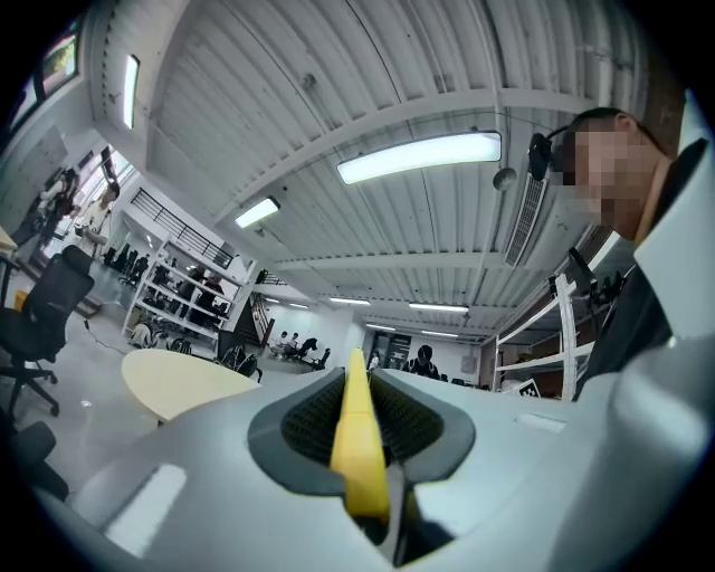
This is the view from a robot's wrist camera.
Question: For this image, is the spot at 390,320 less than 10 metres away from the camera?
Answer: Yes

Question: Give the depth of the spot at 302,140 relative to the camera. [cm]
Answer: 134.7 centimetres

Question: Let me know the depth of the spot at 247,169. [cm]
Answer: 177.3 centimetres

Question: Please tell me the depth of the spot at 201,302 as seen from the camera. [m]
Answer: 3.009 metres

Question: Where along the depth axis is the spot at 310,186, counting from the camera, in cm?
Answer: 190.4 centimetres

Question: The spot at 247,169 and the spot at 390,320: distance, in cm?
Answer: 586.8 centimetres

